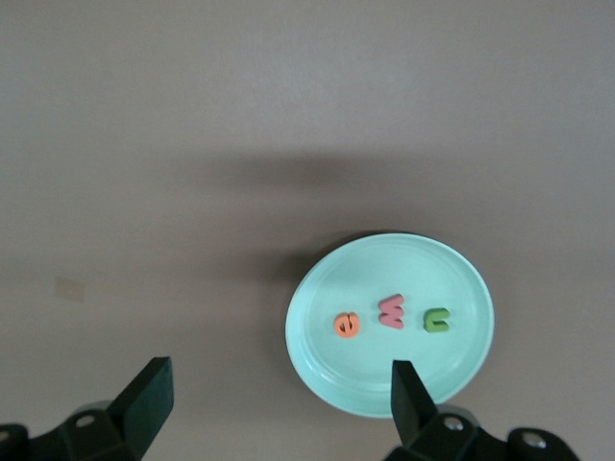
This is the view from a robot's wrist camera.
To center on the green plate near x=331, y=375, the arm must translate right.
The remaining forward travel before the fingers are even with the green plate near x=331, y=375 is 208 millimeters.
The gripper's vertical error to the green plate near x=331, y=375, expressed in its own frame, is 113 millimeters down.
